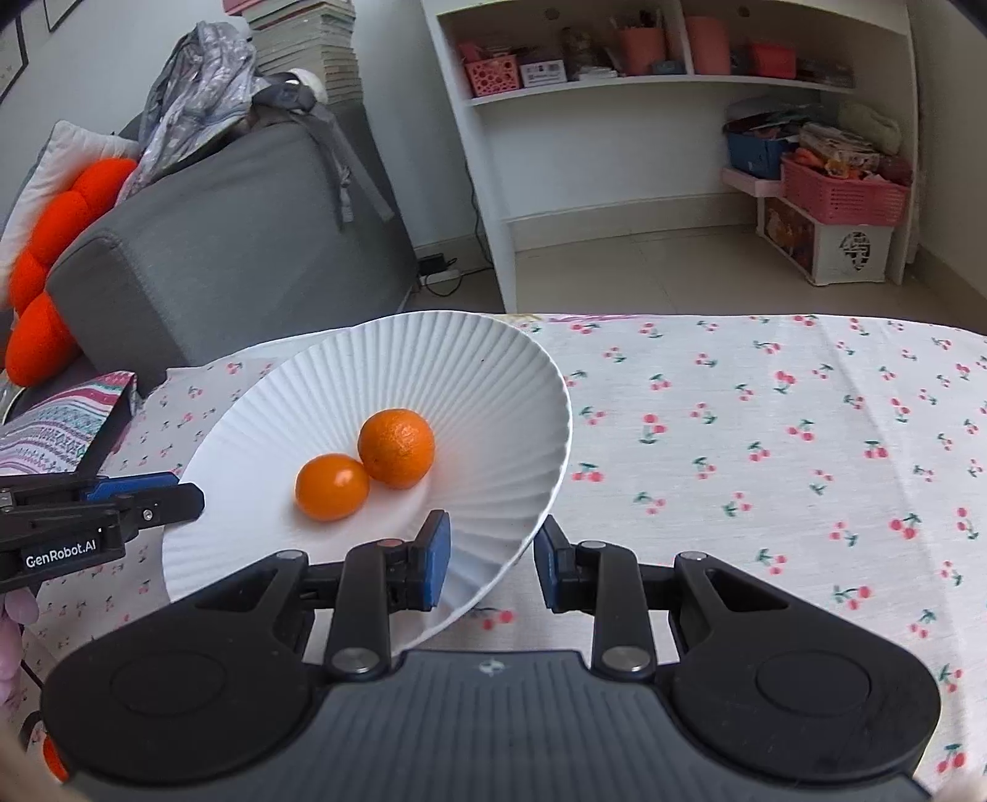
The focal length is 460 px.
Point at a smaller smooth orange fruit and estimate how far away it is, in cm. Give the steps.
Pixel: (332, 487)
Opposite edges: (332, 453), (332, 522)
Size in pixels = 522 - 453 = 69 px
True size: about 3.2 cm
Depth = focal length * true size / size in pixels = 460 * 3.2 / 69 = 21.3 cm
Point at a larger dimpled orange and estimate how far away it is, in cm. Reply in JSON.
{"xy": [396, 447], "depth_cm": 20.0}
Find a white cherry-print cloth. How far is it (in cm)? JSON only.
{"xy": [771, 444], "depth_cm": 19.2}
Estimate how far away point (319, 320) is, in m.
0.65
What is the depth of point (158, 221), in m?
0.34
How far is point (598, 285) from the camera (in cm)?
98.4
